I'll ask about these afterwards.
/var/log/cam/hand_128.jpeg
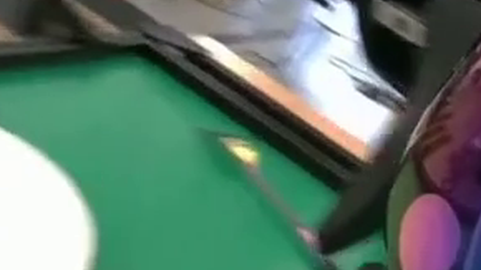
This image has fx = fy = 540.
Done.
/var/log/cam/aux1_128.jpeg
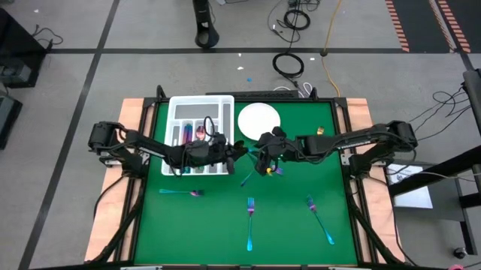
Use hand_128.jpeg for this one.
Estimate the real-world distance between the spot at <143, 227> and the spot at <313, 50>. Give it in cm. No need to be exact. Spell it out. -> three hundred seventy-one centimetres
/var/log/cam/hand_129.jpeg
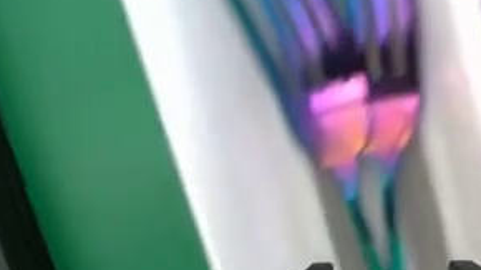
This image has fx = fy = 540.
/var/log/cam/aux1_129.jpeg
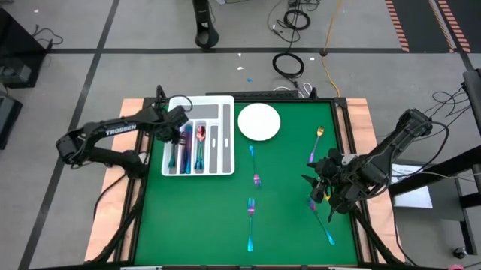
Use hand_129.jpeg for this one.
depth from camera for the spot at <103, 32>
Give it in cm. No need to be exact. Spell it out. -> eighteen centimetres
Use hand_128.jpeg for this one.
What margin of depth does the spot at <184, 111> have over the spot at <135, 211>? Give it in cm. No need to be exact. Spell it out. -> seventeen centimetres
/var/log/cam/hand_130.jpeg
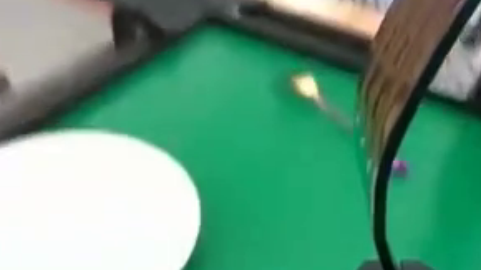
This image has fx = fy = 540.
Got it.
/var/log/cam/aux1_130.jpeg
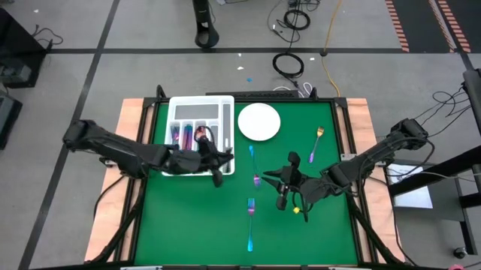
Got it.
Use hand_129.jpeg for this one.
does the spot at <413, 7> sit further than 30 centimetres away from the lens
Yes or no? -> no
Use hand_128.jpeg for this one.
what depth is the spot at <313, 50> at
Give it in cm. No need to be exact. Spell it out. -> three hundred ninety-eight centimetres
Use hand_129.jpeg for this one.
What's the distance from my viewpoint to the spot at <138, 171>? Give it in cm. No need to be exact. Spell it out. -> eighteen centimetres
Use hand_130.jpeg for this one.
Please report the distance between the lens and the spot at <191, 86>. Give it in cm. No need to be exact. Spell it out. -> sixty-one centimetres
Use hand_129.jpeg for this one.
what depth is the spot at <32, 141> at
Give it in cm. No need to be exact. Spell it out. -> nineteen centimetres
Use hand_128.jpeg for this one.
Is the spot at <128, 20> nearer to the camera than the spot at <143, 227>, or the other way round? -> the spot at <143, 227>
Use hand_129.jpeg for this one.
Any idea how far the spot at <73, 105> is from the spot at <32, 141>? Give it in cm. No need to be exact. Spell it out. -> two centimetres
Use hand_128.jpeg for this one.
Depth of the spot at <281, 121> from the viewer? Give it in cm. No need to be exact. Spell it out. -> sixty-one centimetres
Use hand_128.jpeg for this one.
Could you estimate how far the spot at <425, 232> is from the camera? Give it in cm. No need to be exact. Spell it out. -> seven centimetres
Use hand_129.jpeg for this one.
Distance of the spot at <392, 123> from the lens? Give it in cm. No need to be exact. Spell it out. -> thirteen centimetres
